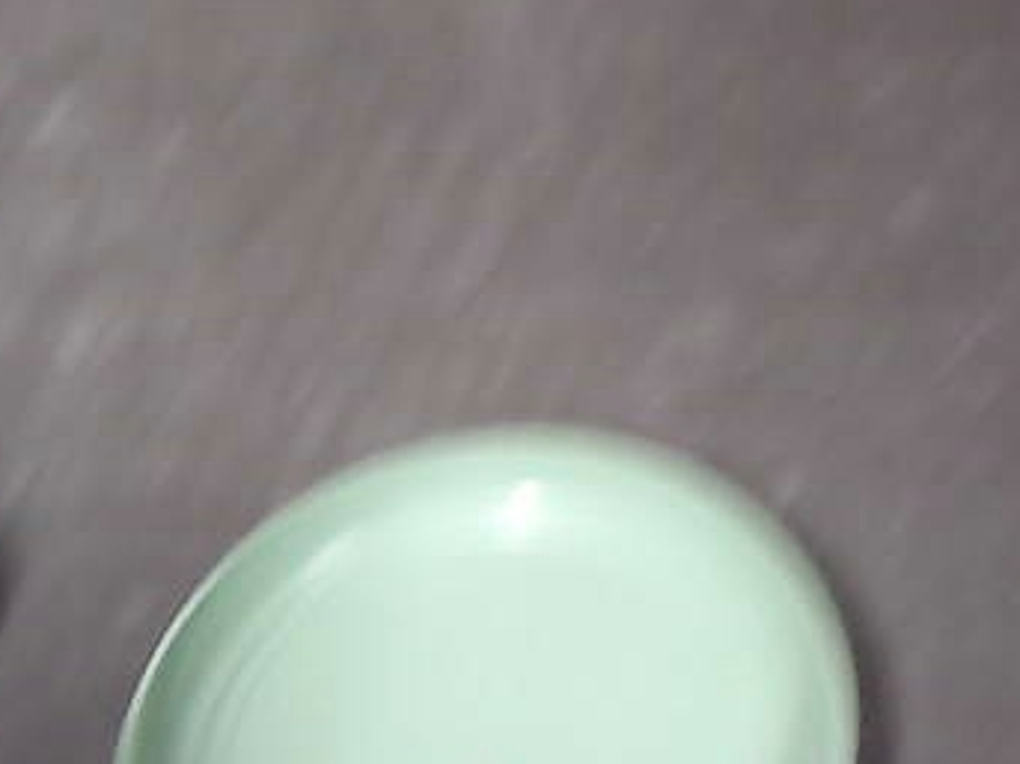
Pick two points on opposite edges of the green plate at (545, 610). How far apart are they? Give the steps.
Physical span ≈ 20.1 cm
Edge pixels: (125, 727), (853, 706)
Span in the image = √((853 - 125)² + (727 - 706)²) = 728 px
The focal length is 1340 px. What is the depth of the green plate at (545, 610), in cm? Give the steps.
Distance from the camera = focal length × physical span / span in the image = 1340 × 20.1 / 728 = 37.0 cm
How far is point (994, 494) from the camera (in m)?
0.39
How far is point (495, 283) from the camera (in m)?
0.51
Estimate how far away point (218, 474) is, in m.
0.48
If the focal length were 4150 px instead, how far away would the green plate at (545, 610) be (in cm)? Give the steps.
Distance from the camera = focal length × physical span / span in the image = 4150 × 20.1 / 728 = 114.6 cm
